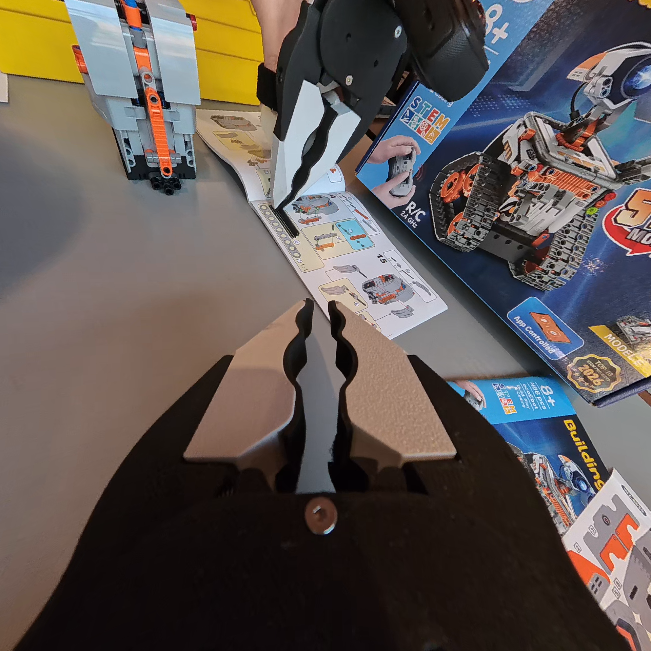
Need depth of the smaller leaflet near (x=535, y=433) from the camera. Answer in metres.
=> 0.213 m
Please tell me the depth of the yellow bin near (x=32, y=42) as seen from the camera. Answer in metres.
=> 0.258 m
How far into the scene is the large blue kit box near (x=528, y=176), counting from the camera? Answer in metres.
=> 0.223 m
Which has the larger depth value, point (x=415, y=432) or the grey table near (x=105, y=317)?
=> The grey table near (x=105, y=317)
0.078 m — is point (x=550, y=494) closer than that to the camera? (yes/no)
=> No
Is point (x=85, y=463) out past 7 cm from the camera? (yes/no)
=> Yes
